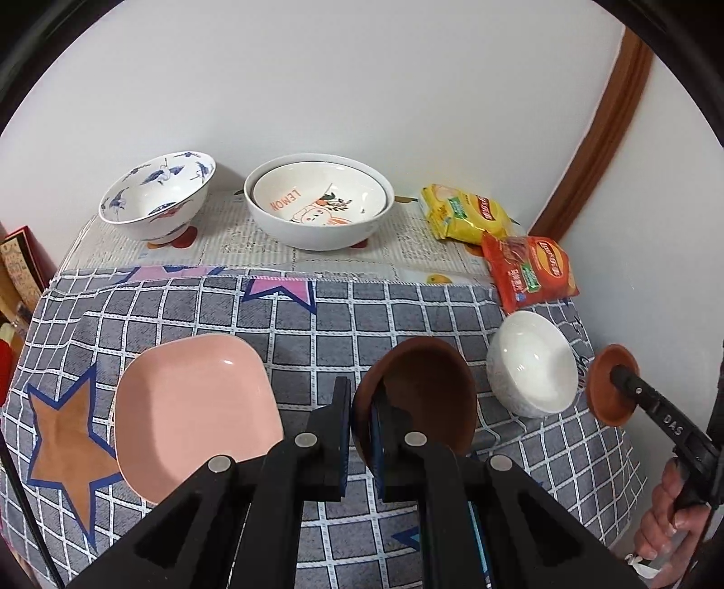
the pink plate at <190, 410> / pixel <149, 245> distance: 10 inches
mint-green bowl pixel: not in the image
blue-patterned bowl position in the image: <156, 197>
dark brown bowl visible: yes
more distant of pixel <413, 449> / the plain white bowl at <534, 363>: the plain white bowl at <534, 363>
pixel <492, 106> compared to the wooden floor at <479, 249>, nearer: can't see any wooden floor
